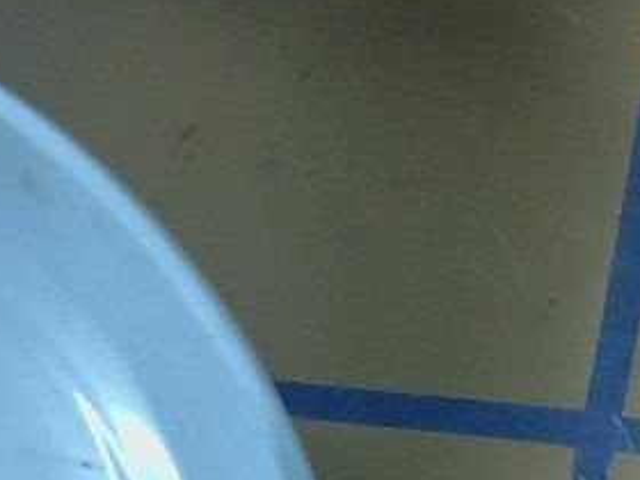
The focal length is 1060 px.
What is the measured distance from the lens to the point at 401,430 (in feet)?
0.918

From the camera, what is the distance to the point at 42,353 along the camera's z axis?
168 millimetres

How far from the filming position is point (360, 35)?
26.0 centimetres

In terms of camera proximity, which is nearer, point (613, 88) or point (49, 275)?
point (49, 275)

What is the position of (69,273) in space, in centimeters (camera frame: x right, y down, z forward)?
(-3.9, 0.5, 16.3)

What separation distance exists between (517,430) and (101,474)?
14.1 cm

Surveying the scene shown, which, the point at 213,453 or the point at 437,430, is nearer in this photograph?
the point at 213,453

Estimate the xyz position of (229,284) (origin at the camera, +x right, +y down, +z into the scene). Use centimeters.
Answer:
(-2.3, 1.1, 27.1)

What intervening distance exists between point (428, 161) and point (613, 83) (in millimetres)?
48

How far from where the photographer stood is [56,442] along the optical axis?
6.72 inches

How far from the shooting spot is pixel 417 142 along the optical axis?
266mm

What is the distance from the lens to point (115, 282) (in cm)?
16.1

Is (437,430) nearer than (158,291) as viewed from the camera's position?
No

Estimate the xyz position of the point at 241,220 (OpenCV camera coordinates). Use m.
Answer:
(-0.020, -0.005, 0.268)

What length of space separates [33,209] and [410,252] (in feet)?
0.426

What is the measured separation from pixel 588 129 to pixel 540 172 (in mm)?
15

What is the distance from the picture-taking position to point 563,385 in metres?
0.279

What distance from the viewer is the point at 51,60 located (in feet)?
0.849

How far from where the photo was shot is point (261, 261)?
0.270 metres

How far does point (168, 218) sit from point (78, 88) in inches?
1.52

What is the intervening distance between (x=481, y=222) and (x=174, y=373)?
0.415 feet
